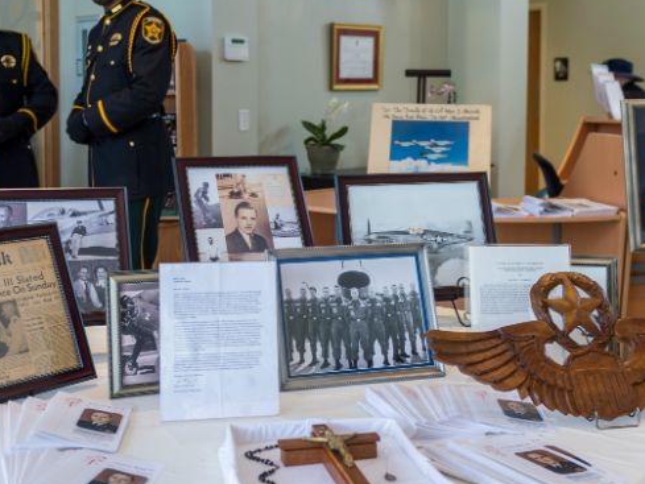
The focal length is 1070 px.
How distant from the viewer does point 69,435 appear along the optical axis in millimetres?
1540

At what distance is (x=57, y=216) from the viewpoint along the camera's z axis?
215 cm

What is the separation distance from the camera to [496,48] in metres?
7.64

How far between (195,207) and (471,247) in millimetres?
647

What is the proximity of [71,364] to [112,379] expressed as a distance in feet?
0.36

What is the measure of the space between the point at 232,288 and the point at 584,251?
3.00 m

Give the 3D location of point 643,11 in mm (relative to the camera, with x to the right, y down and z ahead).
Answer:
(2828, -2036, 9624)

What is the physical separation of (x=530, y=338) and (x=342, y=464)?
453mm

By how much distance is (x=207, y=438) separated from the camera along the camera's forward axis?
5.21 feet

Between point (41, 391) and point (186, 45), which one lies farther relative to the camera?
point (186, 45)

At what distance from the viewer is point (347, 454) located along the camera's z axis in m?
1.39

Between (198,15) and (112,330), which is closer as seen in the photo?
(112,330)

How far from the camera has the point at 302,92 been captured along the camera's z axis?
698 centimetres

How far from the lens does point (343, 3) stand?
724 centimetres

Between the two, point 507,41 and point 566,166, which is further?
point 507,41

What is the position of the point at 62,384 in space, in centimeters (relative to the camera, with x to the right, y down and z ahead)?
(-45, 24, 181)

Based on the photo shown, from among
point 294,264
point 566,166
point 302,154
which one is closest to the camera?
point 294,264

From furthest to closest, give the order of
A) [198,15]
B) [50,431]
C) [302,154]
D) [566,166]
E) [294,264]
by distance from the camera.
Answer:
[302,154] → [198,15] → [566,166] → [294,264] → [50,431]

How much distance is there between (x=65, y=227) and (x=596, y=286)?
1.05 metres

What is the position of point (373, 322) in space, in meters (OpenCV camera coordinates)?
(0.09, 0.14, 1.90)

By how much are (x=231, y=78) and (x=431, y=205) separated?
12.6ft

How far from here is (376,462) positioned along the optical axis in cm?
144

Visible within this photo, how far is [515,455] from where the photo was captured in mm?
1491
